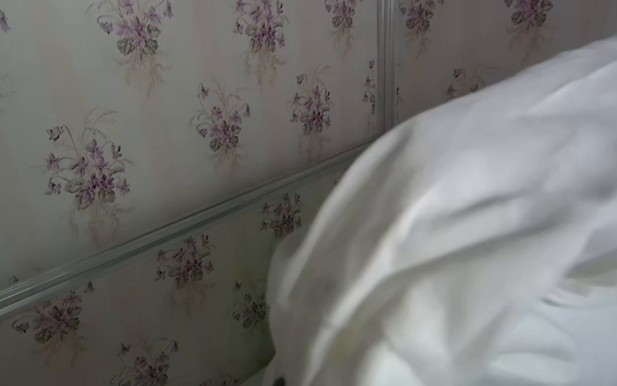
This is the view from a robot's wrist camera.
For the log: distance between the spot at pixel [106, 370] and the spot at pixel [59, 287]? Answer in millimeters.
Approximately 173 millimeters.
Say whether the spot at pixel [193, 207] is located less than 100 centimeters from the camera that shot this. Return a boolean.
True
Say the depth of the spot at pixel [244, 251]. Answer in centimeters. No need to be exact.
Approximately 80 centimeters.
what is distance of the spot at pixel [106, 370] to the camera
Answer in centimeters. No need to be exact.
Approximately 67 centimeters.
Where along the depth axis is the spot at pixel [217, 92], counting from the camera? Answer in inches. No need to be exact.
Approximately 27 inches.
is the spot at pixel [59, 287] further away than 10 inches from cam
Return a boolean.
True
